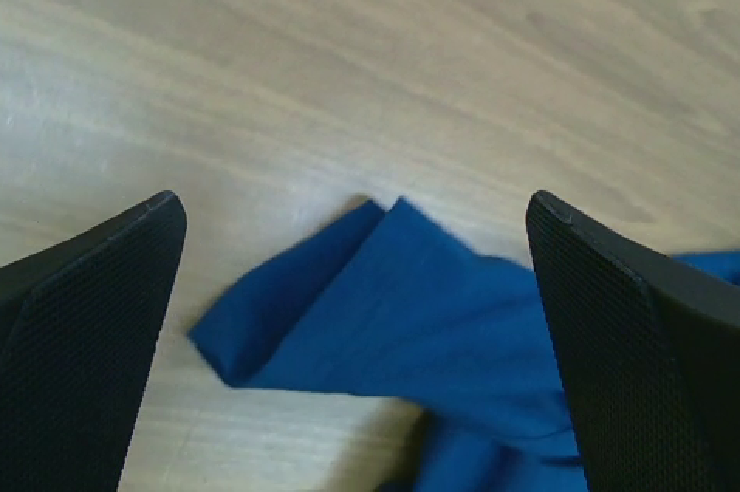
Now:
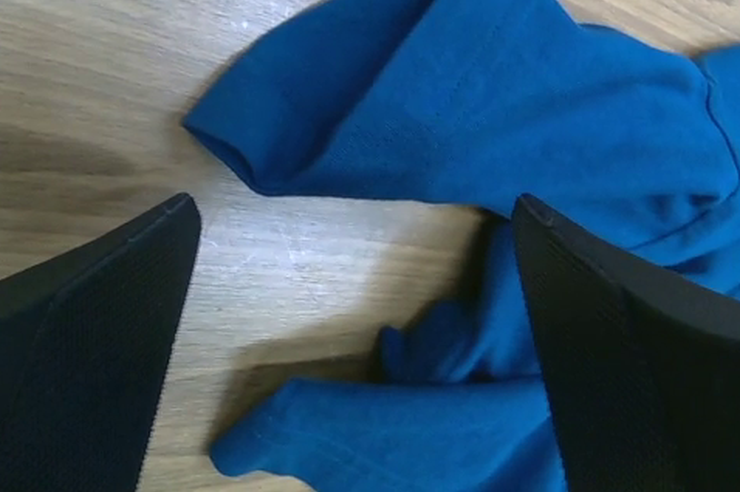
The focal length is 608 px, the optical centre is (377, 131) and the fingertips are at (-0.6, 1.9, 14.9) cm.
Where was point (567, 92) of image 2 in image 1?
[462, 310]
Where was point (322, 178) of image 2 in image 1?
[274, 376]
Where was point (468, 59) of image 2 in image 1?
[380, 289]
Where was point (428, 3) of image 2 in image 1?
[355, 250]
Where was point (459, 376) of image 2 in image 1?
out of view
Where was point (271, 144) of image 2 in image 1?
[239, 352]
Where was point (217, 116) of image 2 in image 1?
[208, 331]
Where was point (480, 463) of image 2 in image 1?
out of view
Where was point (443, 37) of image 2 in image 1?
[362, 274]
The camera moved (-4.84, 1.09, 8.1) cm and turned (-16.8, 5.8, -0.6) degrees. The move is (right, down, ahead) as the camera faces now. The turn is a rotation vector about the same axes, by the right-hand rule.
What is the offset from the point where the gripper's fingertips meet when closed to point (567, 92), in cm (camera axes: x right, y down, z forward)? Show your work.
Match in image 1: (462, 310)
Lens distortion: small
Without the rotation = (462, 310) rotated by (16.8, -5.8, 0.6) degrees = (396, 126)
Disparity in x = 396 - 567 = -171 px
Pixels from centre = 396 - 377 = 19 px
Depth = (focal length × move right - pixels from centre × move ahead) / disparity = (608 × (-4.84) - 19 × 8.1) / (-171) = (-2942.72 - 153.9) / (-171) = -3096.62 / (-171) = 18.1 cm
Right of the camera = (x - centre x) × depth / focal length = (567 - 377) × 18.1 / 608 = 5.7 cm
Down from the camera = (y - centre y) × depth / focal length = (92 - 131) × 18.1 / 608 = -1.2 cm
From the fingertips = (right, down, depth) - fingertips = (5.7, -1.2, 18.1) - (-0.6, 1.9, 14.9) = (6.3, -3.1, 3.2) cm
Between the fingers? no
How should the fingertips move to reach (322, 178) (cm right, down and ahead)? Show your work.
Match in image 1: (274, 376)
Lens distortion: small
Without the rotation = (274, 376) rotated by (16.8, -5.8, 0.6) degrees = (217, 187)
Disparity in x = 217 - 322 = -105 px
Pixels from centre = 217 - 377 = -160 px
Depth = (focal length × move right - pixels from centre × move ahead) / disparity = (608 × (-4.84) - (-160) × 8.1) / (-105) = (-2942.72 - (-1296)) / (-105) = -1646.72 / (-105) = 15.7 cm
Right of the camera = (x - centre x) × depth / focal length = (322 - 377) × 15.7 / 608 = -1.4 cm
Down from the camera = (y - centre y) × depth / focal length = (178 - 131) × 15.7 / 608 = 1.2 cm
From the fingertips = (right, down, depth) - fingertips = (-1.4, 1.2, 15.7) - (-0.6, 1.9, 14.9) = (-0.8, -0.7, 0.8) cm
Between the fingers? maybe
